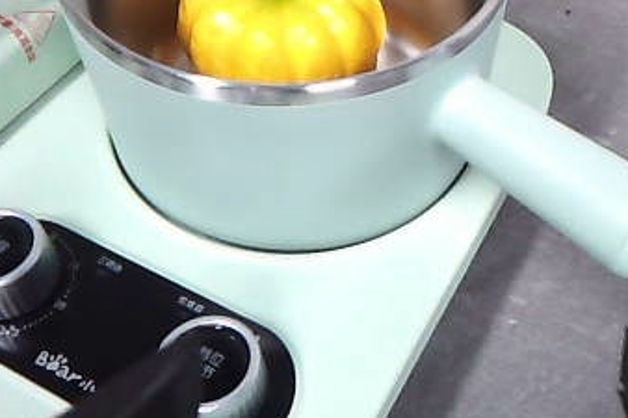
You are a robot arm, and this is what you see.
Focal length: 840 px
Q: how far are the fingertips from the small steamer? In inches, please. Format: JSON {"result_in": 5.7}
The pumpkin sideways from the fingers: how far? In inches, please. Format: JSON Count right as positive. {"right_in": -1.9}
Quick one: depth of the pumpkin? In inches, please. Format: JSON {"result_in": 12.5}
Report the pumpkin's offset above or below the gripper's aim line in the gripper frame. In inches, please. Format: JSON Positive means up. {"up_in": 0.4}
